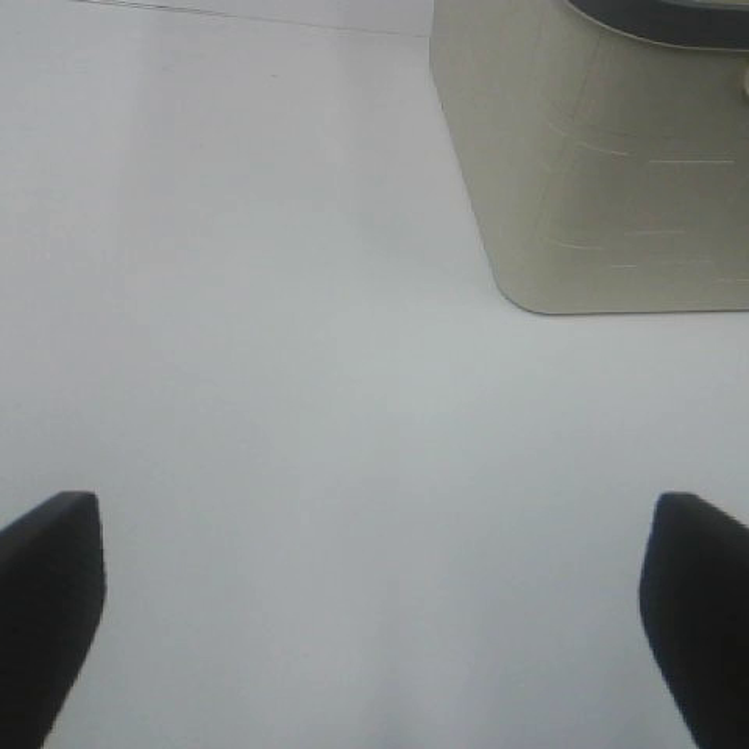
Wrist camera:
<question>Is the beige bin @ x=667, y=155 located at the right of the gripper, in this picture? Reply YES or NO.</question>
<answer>YES</answer>
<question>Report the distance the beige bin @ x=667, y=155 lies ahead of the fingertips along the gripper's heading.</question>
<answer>280 mm more.</answer>
